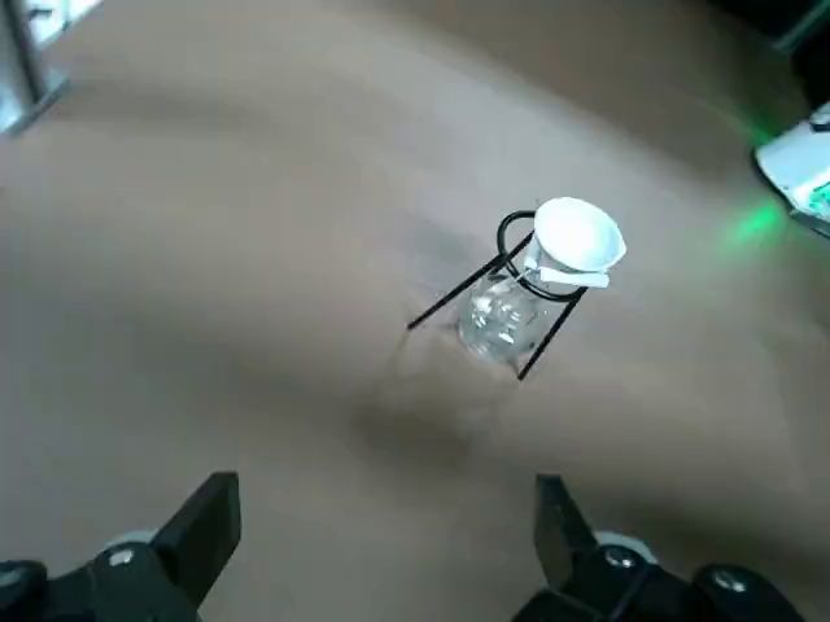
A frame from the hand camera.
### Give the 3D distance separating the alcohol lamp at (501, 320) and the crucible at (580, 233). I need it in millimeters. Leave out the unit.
123

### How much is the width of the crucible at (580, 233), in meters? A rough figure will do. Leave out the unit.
0.07

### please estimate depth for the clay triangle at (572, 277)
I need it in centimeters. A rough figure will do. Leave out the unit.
36

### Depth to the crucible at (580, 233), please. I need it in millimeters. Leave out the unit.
358

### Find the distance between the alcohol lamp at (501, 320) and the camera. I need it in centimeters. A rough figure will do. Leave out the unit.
46

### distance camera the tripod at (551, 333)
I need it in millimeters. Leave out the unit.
419

